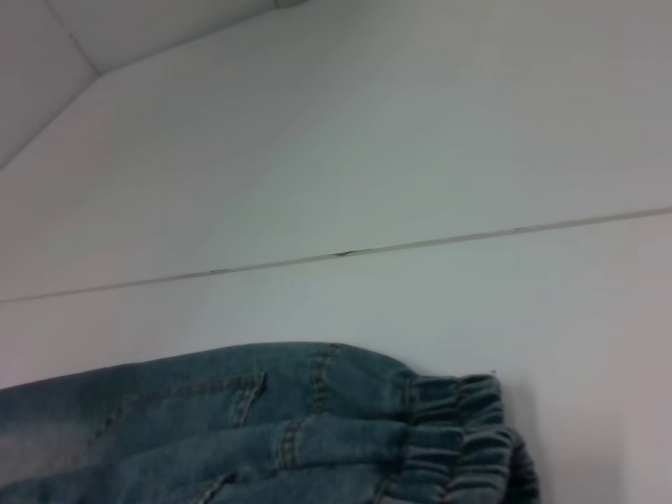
**Please tell me the depth of the spot at pixel (404,288) as seen from the camera.**
37.8 cm

**Please tell me the depth of the spot at pixel (162,104) as seen from the camera.**
88.8 cm

**Please tell me the depth of the spot at pixel (237,310) as seen from the camera.**
43.7 cm

**Please tell me the depth of the spot at pixel (439,439) as seen from the camera.**
24.1 cm

